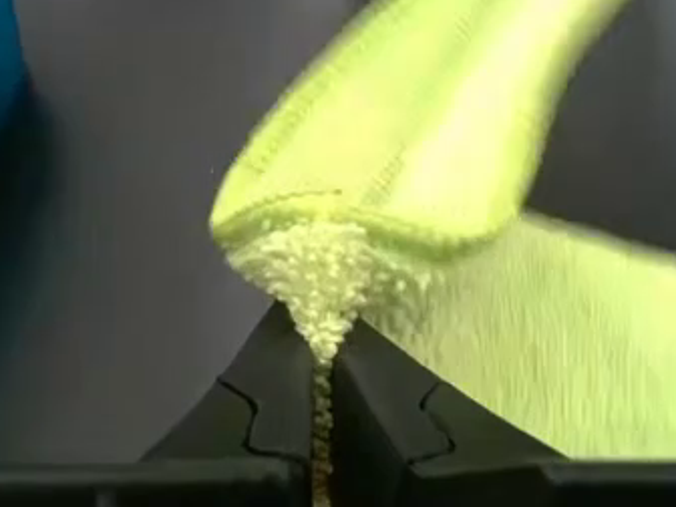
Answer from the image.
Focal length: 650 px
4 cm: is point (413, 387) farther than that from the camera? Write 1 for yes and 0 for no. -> 1
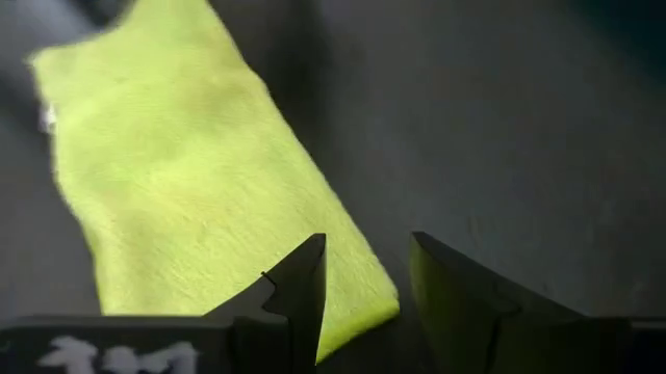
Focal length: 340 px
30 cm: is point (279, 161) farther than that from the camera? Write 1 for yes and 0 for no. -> 0
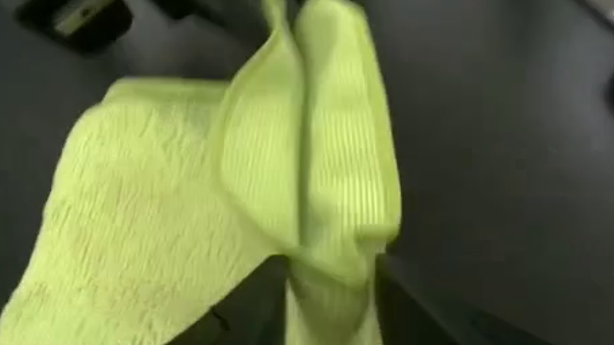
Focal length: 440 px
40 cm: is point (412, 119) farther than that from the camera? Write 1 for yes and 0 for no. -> 0
